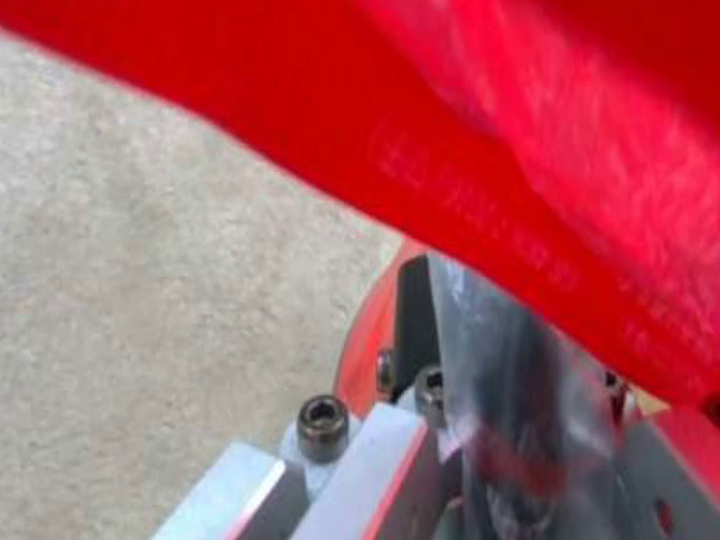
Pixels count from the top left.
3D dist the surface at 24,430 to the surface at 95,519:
60 millimeters
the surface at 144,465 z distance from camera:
389 millimeters
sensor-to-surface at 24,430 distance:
379 millimeters
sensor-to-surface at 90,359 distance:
405 millimeters
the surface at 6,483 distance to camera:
366 millimeters
